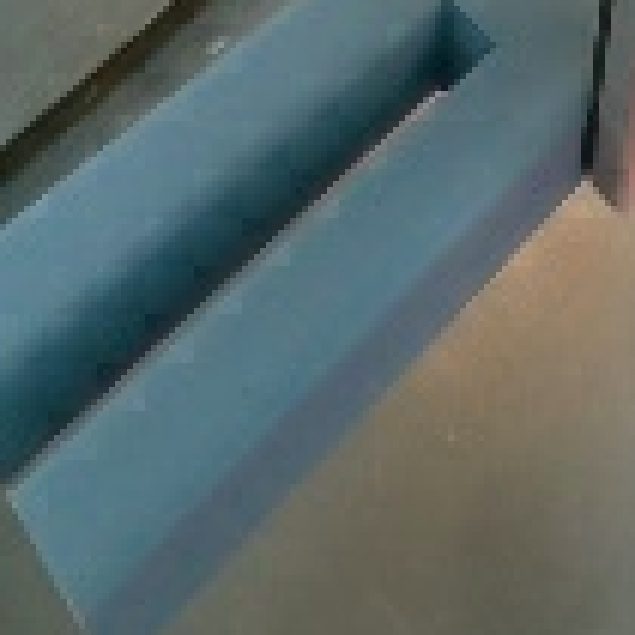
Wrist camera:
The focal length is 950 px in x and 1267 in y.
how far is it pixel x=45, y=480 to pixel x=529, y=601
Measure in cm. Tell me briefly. About 13.7 cm apart.
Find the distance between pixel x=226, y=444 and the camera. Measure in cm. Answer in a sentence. It's roughly 10.6 cm from the lens.
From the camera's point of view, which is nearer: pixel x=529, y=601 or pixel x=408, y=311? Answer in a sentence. Pixel x=408, y=311 is closest.
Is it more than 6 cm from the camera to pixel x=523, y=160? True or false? true
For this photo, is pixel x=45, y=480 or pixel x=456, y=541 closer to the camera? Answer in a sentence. I'd say pixel x=45, y=480.
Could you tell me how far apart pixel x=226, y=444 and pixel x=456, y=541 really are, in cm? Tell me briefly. Roughly 12.7 cm in a straight line.
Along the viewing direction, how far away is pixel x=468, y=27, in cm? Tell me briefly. Somewhere near 13.1 cm.
